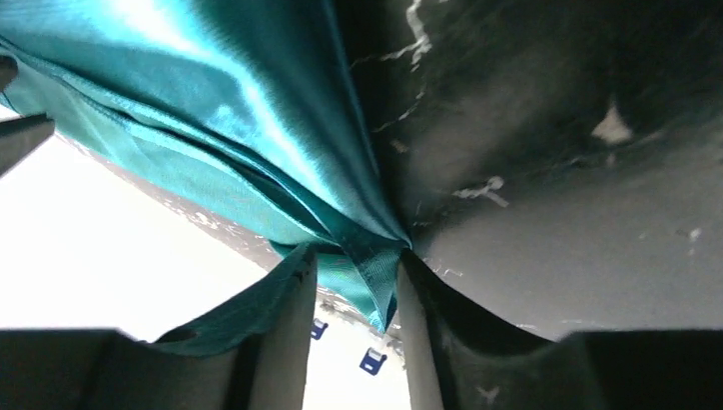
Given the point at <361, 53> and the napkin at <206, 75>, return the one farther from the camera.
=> The napkin at <206, 75>
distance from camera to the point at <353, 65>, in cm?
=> 7.4 cm
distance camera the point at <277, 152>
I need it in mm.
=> 107 mm
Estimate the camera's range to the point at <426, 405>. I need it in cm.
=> 8.7 cm
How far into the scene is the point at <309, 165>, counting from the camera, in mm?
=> 101 mm
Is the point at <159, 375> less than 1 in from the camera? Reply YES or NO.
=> NO
